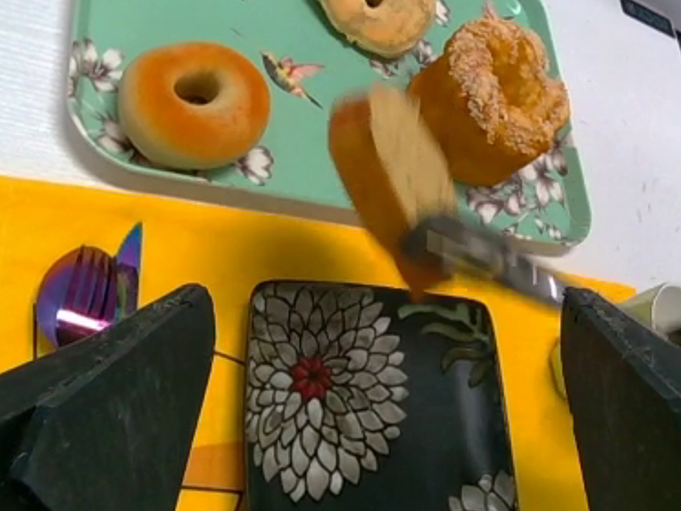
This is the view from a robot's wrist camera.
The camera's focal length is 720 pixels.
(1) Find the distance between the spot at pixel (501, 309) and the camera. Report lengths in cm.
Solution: 55.3 cm
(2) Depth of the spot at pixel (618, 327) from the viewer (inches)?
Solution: 4.5 in
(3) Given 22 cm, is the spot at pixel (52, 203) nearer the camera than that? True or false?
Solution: false
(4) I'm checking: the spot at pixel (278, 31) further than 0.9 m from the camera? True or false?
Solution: false
